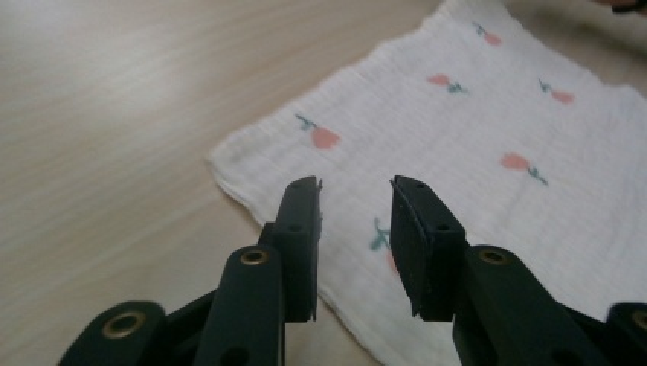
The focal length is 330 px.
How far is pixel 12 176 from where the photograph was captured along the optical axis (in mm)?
144

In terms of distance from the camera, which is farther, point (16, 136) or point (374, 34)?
point (374, 34)

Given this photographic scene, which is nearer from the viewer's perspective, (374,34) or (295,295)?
(295,295)

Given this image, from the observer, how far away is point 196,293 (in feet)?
0.418

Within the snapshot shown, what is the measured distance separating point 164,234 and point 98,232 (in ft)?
0.085

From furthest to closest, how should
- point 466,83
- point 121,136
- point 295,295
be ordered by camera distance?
point 466,83
point 121,136
point 295,295

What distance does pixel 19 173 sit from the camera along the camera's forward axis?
145 millimetres

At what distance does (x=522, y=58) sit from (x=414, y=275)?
26.4cm

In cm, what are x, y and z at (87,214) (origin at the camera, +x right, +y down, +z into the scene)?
(-10.0, 1.3, 13.9)

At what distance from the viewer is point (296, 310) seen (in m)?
0.075

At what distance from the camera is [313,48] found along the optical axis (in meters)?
0.233

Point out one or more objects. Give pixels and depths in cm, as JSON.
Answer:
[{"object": "cloth", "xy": [472, 153], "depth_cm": 19.4}]

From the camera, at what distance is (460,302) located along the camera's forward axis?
0.241 feet

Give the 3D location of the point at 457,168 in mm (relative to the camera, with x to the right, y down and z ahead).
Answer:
(75, -8, 185)

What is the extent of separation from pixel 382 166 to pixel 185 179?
0.099 metres

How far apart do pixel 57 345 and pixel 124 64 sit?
154mm

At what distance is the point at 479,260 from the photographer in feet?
0.223

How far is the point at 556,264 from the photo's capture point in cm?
15.8
